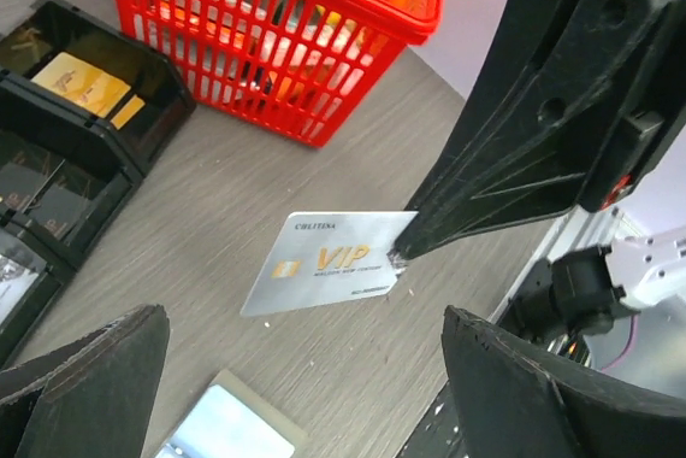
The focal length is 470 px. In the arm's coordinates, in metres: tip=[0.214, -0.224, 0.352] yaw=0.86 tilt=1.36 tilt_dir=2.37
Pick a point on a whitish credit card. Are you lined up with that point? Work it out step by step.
Whitish credit card: pixel (327, 258)
Where the gripper would land if lowered vertically: (200, 432)
Gap right in the picture ≈ 0.016 m
Gap up in the picture ≈ 0.031 m
Picture right, in the arm's axes = (cos(yaw), sin(yaw)) = (cos(0.86), sin(0.86)) = (0.652, 0.758)
Picture up, in the arm's axes = (-sin(yaw), cos(yaw)) = (-0.758, 0.652)
Move = gap right × picture right + gap up × picture up = 0.016 × (0.652, 0.758) + 0.031 × (-0.758, 0.652) = (-0.013, 0.032) m
Goal = tip + move = (0.214, -0.224) + (-0.013, 0.032) = (0.201, -0.192) m
Length of the move = √((-0.013)² + 0.032²) = 0.035 m
Lined up (within 0.02 m)? 0.035 ≥ 0.02, so no
